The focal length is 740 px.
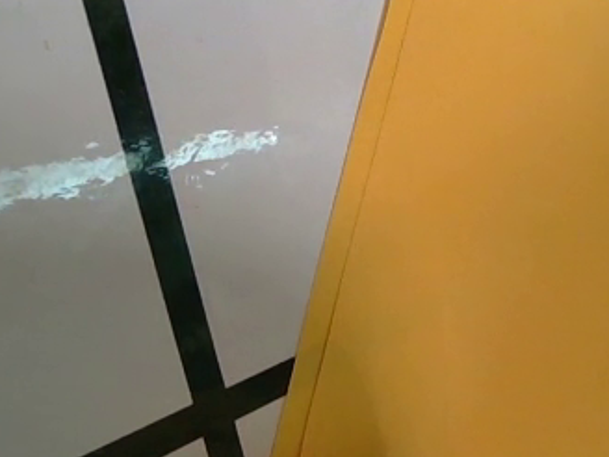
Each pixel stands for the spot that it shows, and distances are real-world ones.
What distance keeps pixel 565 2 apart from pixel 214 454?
81 millimetres

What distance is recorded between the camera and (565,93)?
0.108 metres

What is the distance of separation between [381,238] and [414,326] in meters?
0.013

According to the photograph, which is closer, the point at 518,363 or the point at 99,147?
the point at 99,147

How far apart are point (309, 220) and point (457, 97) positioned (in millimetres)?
28

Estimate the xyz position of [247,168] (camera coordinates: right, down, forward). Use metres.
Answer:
(-0.006, -0.007, 0.082)

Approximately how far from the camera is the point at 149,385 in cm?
7.7

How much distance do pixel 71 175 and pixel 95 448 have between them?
2.7cm

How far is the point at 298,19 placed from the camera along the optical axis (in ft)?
0.276

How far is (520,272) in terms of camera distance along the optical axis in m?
0.105

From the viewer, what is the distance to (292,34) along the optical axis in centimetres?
8.4

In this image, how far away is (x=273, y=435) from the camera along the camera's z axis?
0.281ft

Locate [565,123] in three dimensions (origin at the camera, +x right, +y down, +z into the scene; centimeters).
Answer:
(3.9, -1.6, 10.8)

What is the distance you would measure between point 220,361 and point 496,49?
57 mm

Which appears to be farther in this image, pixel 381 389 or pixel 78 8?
pixel 381 389

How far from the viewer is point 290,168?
8.5 centimetres

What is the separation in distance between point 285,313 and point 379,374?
0.017m

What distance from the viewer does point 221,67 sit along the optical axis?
79mm

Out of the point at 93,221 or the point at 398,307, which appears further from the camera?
the point at 398,307

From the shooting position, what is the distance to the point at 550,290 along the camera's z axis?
108mm

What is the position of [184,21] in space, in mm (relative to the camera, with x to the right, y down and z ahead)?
(-12, -21, 77)
